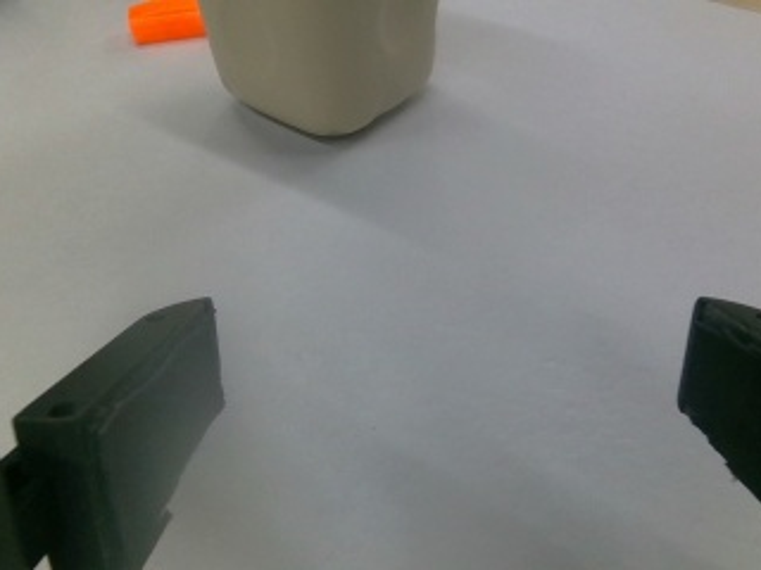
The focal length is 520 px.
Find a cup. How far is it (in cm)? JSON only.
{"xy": [322, 58], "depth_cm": 19.1}
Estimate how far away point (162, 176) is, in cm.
20.8
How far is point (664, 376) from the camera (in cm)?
15.0
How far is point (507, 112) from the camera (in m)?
0.242
